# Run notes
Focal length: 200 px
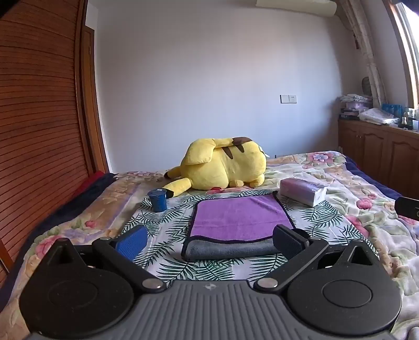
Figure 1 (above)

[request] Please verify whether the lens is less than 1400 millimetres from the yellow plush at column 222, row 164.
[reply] yes
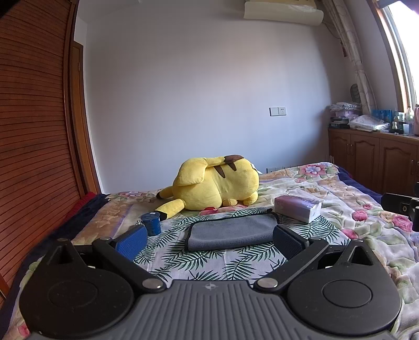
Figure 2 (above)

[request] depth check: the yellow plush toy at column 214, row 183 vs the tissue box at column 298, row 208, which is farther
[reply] the yellow plush toy
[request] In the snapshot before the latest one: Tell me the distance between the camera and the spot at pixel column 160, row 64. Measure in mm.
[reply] approximately 1626 millimetres
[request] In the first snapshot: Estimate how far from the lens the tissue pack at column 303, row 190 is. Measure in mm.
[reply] approximately 606 millimetres
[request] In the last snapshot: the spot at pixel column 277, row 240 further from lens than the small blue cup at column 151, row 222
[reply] no
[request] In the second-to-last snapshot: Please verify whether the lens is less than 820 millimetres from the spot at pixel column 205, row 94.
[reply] no
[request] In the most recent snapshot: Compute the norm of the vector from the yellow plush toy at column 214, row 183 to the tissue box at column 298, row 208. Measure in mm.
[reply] approximately 381 millimetres
